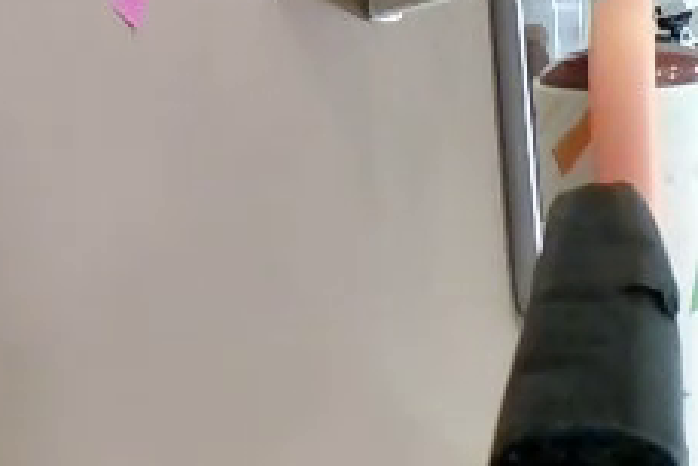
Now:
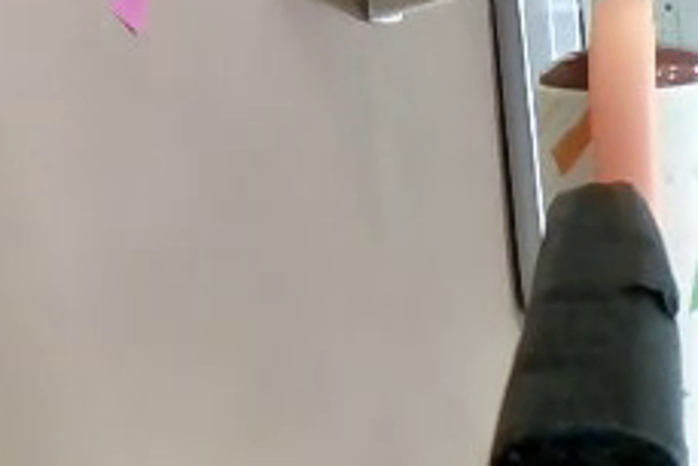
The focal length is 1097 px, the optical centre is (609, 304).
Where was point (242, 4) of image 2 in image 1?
[242, 3]
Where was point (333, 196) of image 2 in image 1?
[334, 195]
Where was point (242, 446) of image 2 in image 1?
[242, 446]
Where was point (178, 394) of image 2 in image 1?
[178, 394]
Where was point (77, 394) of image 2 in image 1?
[77, 393]
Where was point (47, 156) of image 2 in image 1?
[47, 155]
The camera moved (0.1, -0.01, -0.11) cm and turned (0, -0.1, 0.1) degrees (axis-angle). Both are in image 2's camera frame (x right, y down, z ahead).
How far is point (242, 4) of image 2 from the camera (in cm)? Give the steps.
In image 1: (242, 3)
Lens distortion: too large to triangulate
Depth ~ 42.2 cm
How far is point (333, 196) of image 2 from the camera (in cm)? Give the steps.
In image 1: (334, 195)
Lens distortion: too large to triangulate
Depth ~ 51.6 cm
